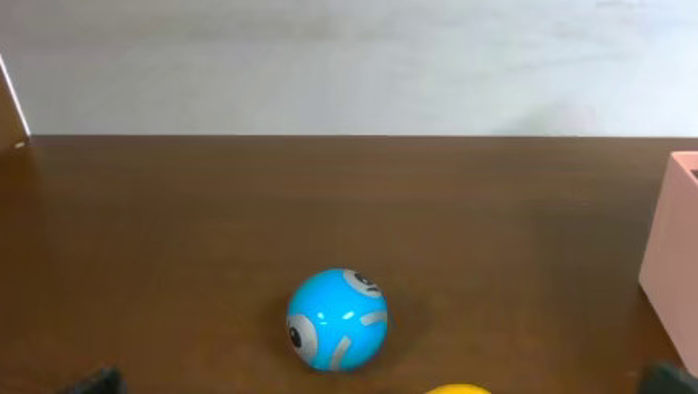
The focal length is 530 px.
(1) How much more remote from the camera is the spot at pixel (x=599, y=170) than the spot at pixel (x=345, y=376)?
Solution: approximately 8.1 inches
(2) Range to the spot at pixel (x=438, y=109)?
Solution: approximately 24.0 inches
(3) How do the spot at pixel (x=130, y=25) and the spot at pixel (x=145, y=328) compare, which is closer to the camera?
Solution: the spot at pixel (x=145, y=328)
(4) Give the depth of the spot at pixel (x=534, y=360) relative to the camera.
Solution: approximately 12.4 inches
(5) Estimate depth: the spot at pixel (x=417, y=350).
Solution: approximately 13.0 inches
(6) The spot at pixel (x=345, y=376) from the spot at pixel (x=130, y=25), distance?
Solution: approximately 19.8 inches
